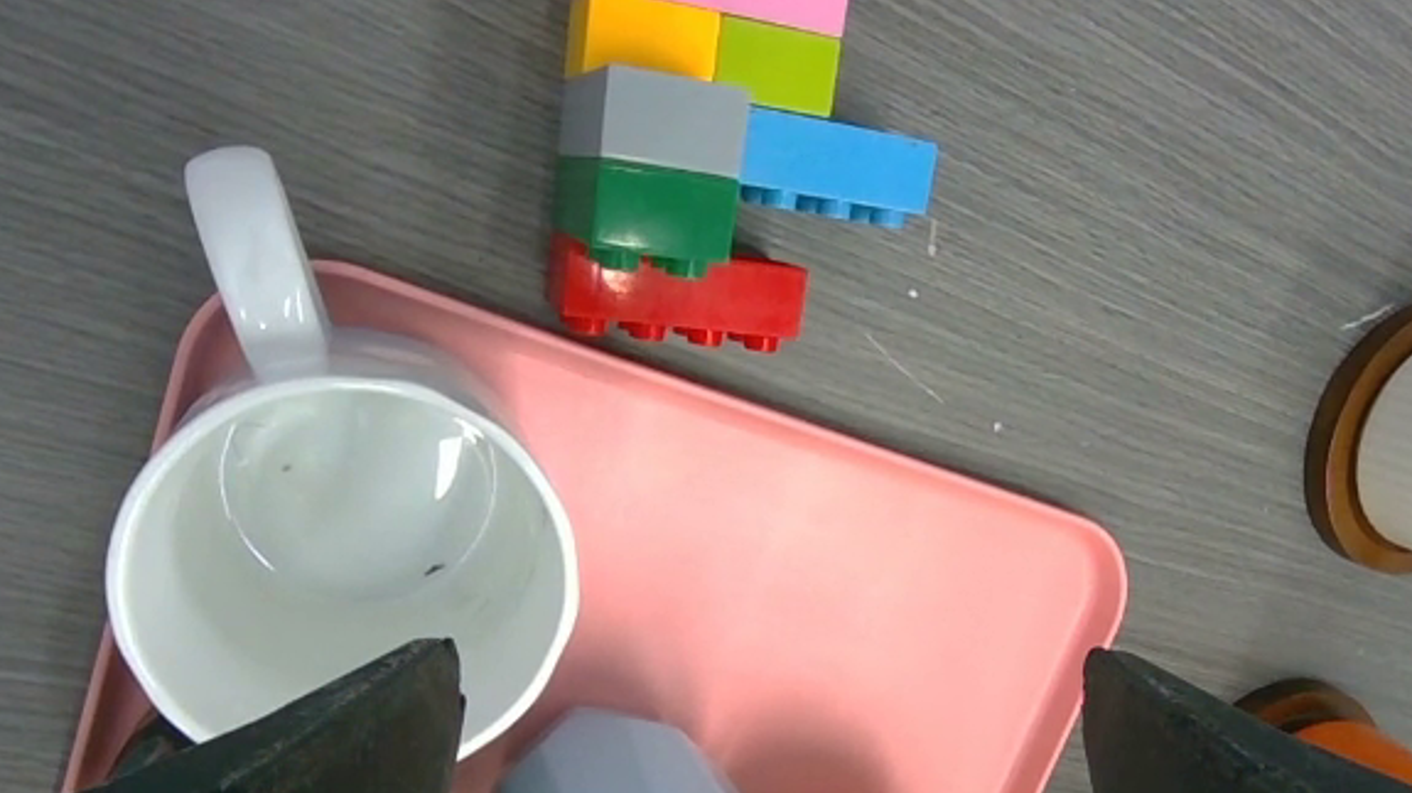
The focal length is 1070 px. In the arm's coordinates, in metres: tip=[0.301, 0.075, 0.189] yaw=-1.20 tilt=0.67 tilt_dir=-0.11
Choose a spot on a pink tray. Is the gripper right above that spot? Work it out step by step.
Pink tray: at (853, 619)
Where the gripper would land: (567, 434)
Error right in the image ≈ 0.092 m
Error up in the image ≈ -0.070 m
Image right, in the arm's axes = (cos(yaw), sin(yaw)) = (cos(-1.20), sin(-1.20)) = (0.362, -0.932)
Image up, in the arm's axes = (-sin(yaw), cos(yaw)) = (0.932, 0.362)
Move = error right · image right + error up · image up = 0.092 · (0.362, -0.932) + (-0.070) · (0.932, 0.362) = (-0.032, -0.111) m
Target = tip + move = (0.301, 0.075) + (-0.032, -0.111) = (0.269, -0.036) m
Distance to move = √((-0.032)² + (-0.111)²) = 0.116 m
Lined up (within 0.02 m)? 0.116 ≥ 0.02, so no
